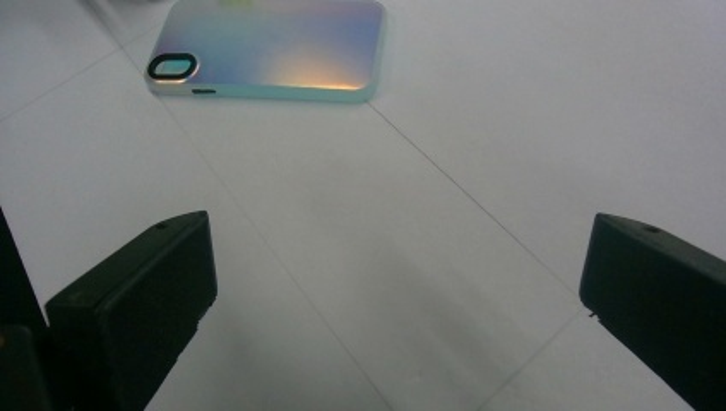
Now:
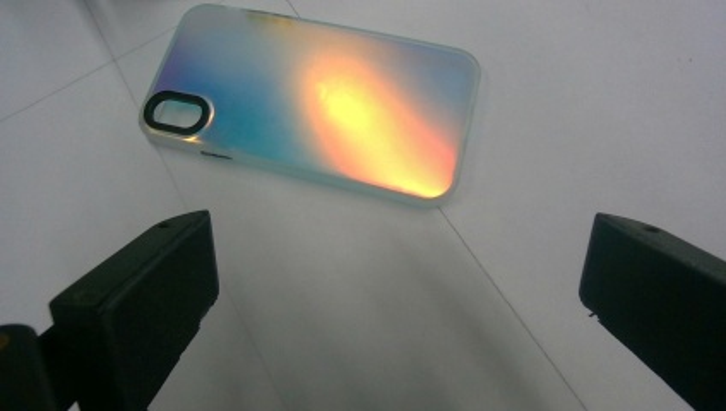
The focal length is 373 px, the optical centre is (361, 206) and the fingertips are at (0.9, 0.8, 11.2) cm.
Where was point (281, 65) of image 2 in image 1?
[245, 27]
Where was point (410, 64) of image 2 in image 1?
[335, 14]
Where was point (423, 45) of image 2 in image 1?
[345, 2]
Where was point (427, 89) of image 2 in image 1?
[348, 27]
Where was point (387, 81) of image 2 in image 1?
[320, 26]
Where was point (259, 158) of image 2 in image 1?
[235, 85]
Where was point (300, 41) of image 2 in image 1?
[257, 11]
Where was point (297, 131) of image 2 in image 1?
[260, 64]
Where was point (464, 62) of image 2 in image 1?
[374, 8]
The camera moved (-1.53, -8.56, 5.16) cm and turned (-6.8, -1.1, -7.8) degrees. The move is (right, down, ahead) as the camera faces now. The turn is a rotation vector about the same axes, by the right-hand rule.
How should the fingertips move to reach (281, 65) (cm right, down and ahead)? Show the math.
Same point in image 1: (245, 27)
Lens distortion: small
Without the rotation = (245, 27) rotated by (6.8, 1.1, 7.8) degrees = (275, -45)
Parallax in y = -45 - 65 = -110 px
Pixels from centre = -45 - 206 = -251 px
Depth = (focal length × move down - pixels from centre × move ahead) / parallax = (373 × (-8.56) - (-251) × 5.16) / (-110) = (-3192.88 - (-1295.16)) / (-110) = -1897.72 / (-110) = 17.3 cm
Right of the camera = (x - centre x) × depth / focal length = (281 - 361) × 17.3 / 373 = -3.7 cm
Down from the camera = (y - centre y) × depth / focal length = (65 - 206) × 17.3 / 373 = -6.5 cm
Offset = (right, down, depth) - fingertips = (-3.7, -6.5, 17.3) - (0.9, 0.8, 11.2) = (-4.6, -7.3, 6.1) cm
Between the fingers? no
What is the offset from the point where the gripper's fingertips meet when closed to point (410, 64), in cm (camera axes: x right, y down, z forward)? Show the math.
Same point in image 1: (335, 14)
Lens distortion: small
Without the rotation = (335, 14) rotated by (6.8, 1.1, 7.8) degrees = (372, -47)
Parallax in y = -47 - 64 = -111 px
Pixels from centre = -47 - 206 = -253 px
Depth = (focal length × move down - pixels from centre × move ahead) / parallax = (373 × (-8.56) - (-253) × 5.16) / (-111) = (-3192.88 - (-1305.48)) / (-111) = -1887.4 / (-111) = 17.0 cm
Right of the camera = (x - centre x) × depth / focal length = (410 - 361) × 17.0 / 373 = 2.2 cm
Down from the camera = (y - centre y) × depth / focal length = (64 - 206) × 17.0 / 373 = -6.5 cm
Offset = (right, down, depth) - fingertips = (2.2, -6.5, 17.0) - (0.9, 0.8, 11.2) = (1.3, -7.3, 5.8) cm
Between the fingers? no
